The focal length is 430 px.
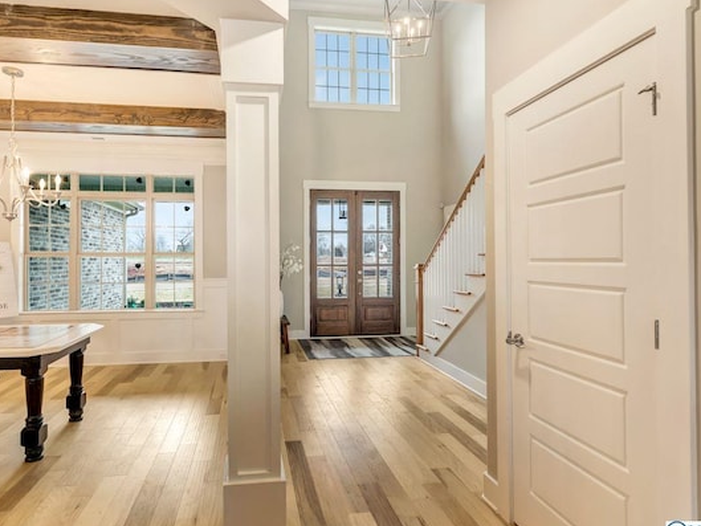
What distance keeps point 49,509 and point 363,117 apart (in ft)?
21.8

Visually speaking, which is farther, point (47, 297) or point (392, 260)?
point (392, 260)

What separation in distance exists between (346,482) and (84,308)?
169 inches

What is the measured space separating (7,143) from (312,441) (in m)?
4.93

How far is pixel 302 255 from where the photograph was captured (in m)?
6.98

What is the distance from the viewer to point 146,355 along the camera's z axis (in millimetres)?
5193

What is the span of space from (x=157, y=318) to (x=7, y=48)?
334 centimetres

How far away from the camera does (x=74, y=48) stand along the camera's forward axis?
2.68 meters

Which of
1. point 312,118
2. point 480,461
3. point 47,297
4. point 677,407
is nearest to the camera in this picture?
point 677,407

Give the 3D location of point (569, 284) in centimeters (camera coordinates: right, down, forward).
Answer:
(86, 8, 174)

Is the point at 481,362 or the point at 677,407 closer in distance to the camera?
the point at 677,407

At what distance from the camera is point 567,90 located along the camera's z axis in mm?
1720

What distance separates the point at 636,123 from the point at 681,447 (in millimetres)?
983

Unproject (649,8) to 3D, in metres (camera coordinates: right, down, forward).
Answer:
(0.90, -0.77, 1.34)

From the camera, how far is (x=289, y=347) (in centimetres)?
612

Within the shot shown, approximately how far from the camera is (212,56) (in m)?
2.86

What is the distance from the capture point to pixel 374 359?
218 inches

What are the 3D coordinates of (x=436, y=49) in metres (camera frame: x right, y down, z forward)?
(1.50, -3.75, 7.57)

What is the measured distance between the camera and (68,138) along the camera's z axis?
4.79 meters

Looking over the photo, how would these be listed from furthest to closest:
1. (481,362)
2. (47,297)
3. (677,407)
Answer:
(47,297) > (481,362) > (677,407)

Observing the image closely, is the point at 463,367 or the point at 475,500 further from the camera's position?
the point at 463,367

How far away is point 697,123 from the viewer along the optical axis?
1218 mm

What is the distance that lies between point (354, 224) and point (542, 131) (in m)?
5.41
